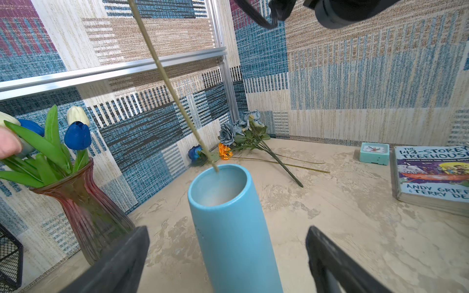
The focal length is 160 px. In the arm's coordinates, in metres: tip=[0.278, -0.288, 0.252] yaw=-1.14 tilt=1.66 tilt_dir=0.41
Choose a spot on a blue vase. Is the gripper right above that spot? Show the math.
Blue vase: at (228, 228)
Spot straight below the gripper: below the picture
Error right in the picture ≈ -0.006 m
Error up in the picture ≈ 0.042 m
Picture right, in the arm's axes = (cos(yaw), sin(yaw)) = (cos(-1.14), sin(-1.14)) = (0.418, -0.909)
Picture up, in the arm's axes = (-sin(yaw), cos(yaw)) = (0.909, 0.418)
Move = error right × picture right + error up × picture up = -0.006 × (0.418, -0.909) + 0.042 × (0.909, 0.418) = (0.036, 0.023) m
Goal = tip + move = (0.278, -0.288) + (0.036, 0.023) = (0.314, -0.265) m
Distance to move = √(0.036² + 0.023²) = 0.043 m
Lined up (within 0.02 m)? 0.043 ≥ 0.02, so no
